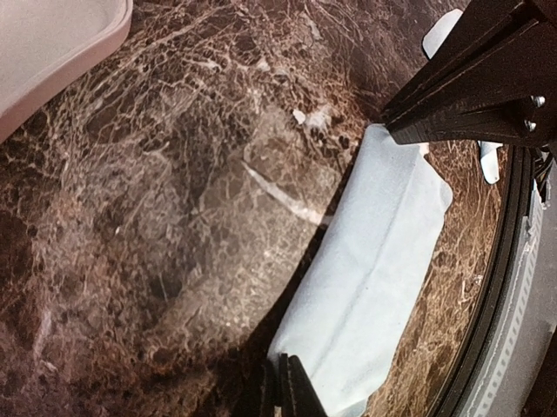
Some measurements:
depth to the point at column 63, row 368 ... 69 mm
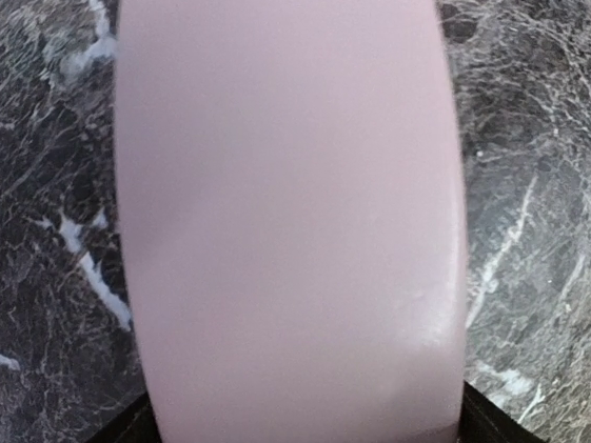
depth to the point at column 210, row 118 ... 73 mm
